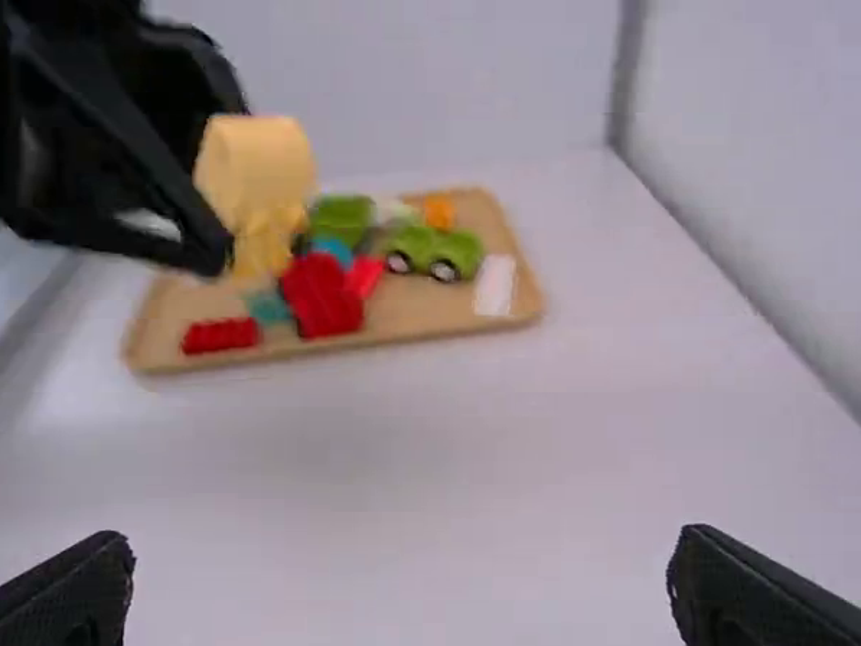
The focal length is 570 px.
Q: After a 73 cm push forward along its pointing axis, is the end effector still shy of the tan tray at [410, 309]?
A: no
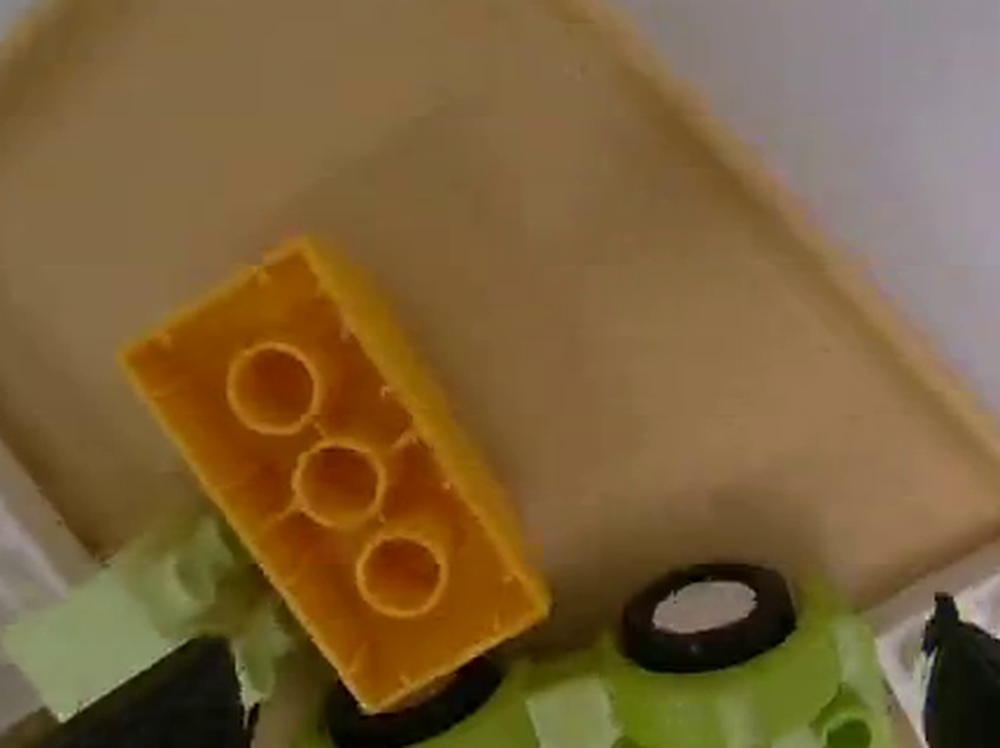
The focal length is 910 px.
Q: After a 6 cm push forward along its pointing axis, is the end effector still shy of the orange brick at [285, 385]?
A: no
